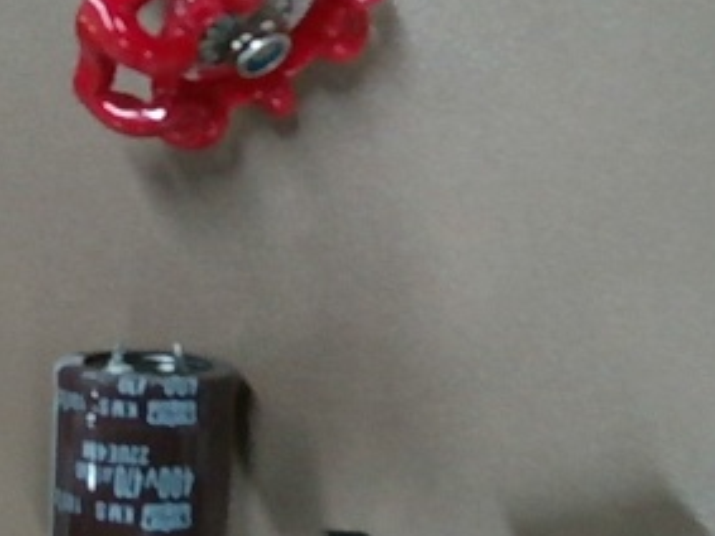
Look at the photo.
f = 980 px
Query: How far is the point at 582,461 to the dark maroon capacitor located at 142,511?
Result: I get 7.4 centimetres.
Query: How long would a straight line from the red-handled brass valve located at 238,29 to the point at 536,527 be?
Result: Roughly 9.8 centimetres.
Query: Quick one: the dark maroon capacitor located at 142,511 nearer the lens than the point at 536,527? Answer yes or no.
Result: yes
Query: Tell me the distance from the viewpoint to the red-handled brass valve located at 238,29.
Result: 13.7 centimetres or so.
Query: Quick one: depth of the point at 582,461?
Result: 17.3 centimetres, roughly.
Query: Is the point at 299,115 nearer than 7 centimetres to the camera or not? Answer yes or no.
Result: no
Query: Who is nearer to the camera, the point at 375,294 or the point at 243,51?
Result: Should be the point at 243,51.
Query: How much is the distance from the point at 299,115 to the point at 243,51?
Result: Around 3.3 centimetres.
